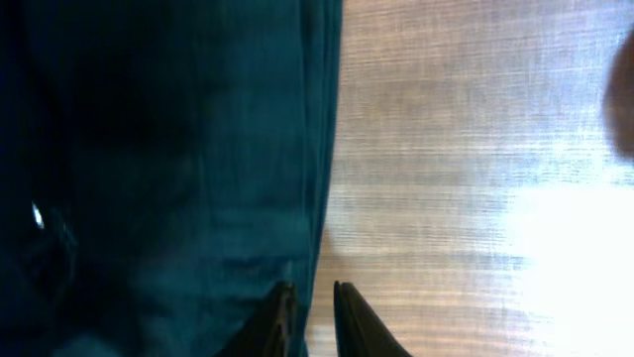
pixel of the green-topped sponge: no green-topped sponge in this image
